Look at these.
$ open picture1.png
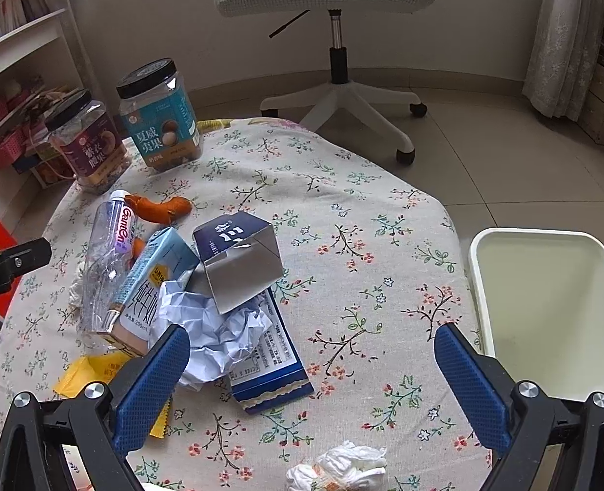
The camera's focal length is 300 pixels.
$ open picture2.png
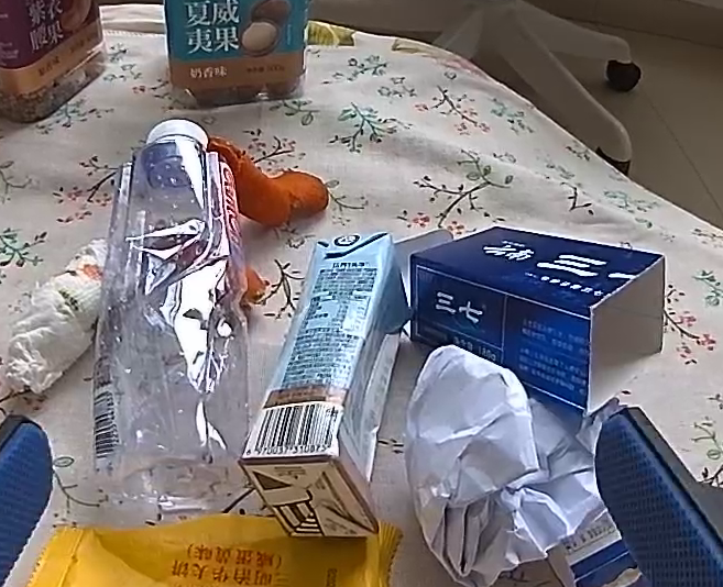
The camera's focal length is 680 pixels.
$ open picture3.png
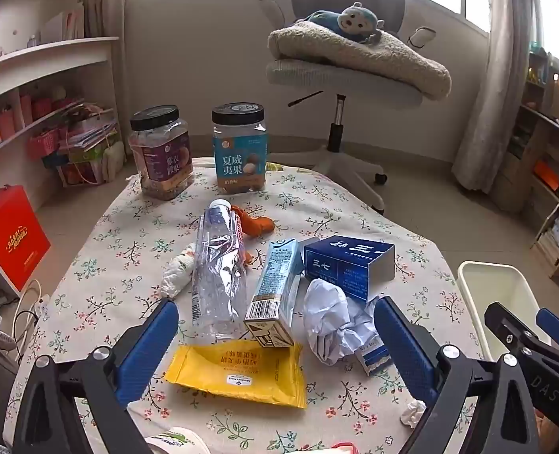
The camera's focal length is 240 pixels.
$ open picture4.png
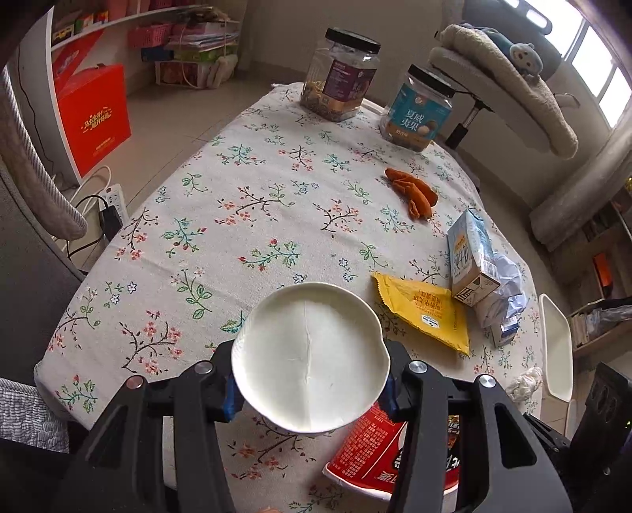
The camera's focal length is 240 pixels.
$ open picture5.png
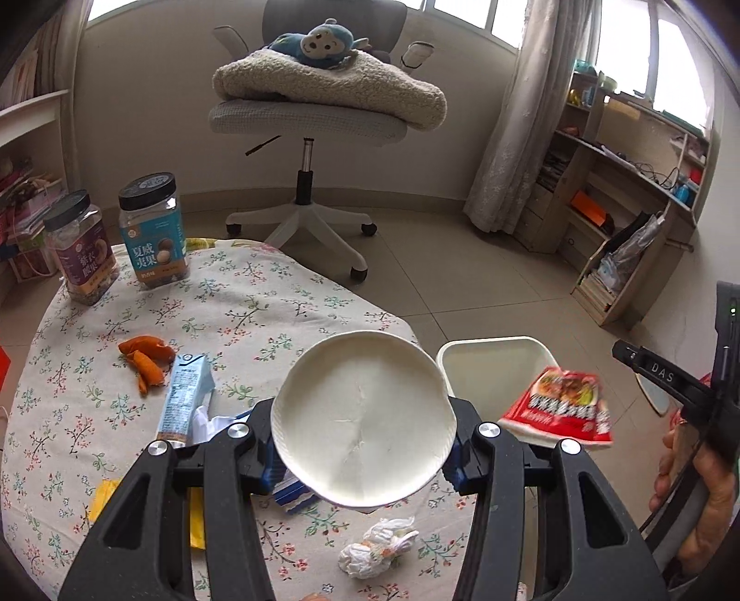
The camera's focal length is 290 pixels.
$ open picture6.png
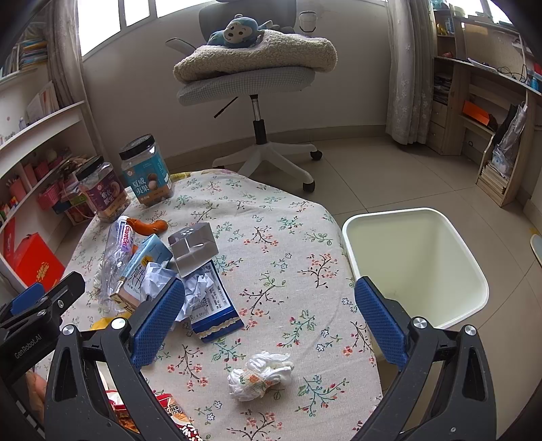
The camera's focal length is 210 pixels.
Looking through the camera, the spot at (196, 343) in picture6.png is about 8.2 inches away.
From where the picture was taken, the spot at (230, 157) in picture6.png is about 40.0 inches away.
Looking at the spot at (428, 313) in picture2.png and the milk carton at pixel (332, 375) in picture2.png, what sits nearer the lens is the milk carton at pixel (332, 375) in picture2.png.
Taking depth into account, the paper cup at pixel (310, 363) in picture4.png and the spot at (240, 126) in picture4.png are 13.1 inches apart.
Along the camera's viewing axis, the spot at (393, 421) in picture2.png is 11.3 inches out.
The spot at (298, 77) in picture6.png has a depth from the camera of 20.9 inches.
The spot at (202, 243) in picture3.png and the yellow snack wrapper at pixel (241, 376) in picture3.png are 6.1 inches apart.
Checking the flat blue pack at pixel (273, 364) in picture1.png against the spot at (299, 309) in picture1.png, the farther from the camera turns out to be the spot at (299, 309) in picture1.png.
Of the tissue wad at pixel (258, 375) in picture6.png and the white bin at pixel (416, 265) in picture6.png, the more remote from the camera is the white bin.
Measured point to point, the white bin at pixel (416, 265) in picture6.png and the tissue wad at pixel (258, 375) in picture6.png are 16.1 inches apart.
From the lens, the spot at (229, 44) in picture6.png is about 20.5 inches away.
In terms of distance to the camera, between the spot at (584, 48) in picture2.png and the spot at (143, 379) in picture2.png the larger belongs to the spot at (584, 48) in picture2.png.
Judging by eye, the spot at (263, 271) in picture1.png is 8.4 inches from the camera.
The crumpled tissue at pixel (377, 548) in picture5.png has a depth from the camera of 6.0 inches.
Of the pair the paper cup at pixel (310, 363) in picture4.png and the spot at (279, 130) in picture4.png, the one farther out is the spot at (279, 130) in picture4.png.
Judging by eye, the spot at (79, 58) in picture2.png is 16.8 inches from the camera.
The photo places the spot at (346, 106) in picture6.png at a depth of 46.7 inches.
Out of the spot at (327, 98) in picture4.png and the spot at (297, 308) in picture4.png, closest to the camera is the spot at (297, 308) in picture4.png.
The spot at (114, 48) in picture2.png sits 18.8 inches from the camera.
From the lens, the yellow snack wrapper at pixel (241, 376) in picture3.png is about 7.9 inches away.
